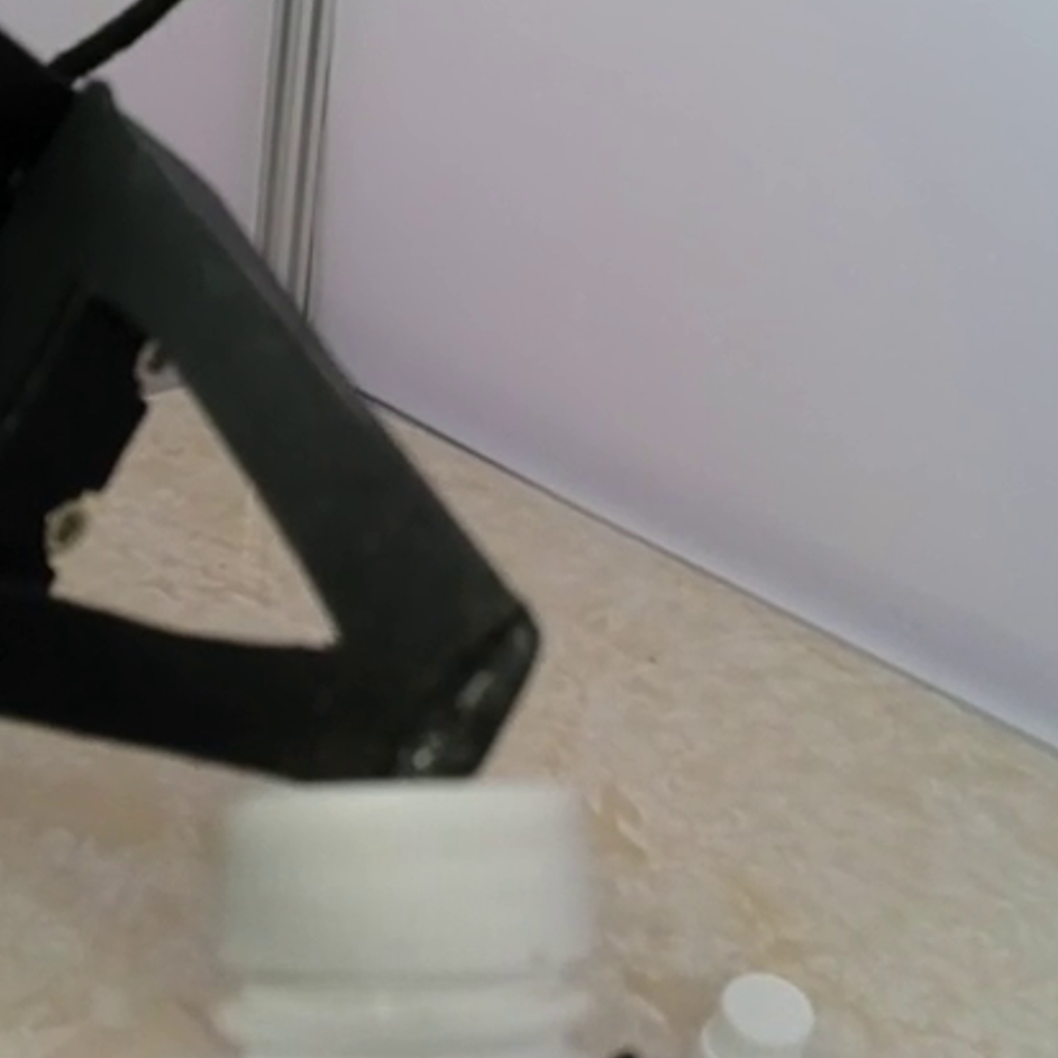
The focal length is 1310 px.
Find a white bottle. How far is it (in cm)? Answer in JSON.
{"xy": [398, 918], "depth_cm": 7.4}
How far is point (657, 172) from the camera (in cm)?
73.0
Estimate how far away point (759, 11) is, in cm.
65.8
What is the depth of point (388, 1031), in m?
0.072
